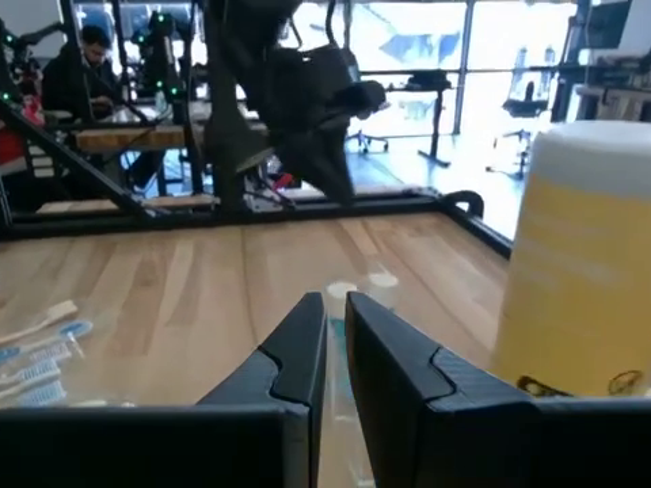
The white cap at 635,160 would linger in the frame longest under a pan in which direction, left or right?
Right.
Compared with panning right, does panning the camera left carry more or less chance of the white cap at 635,160 blocking the middle of the view?
Less.
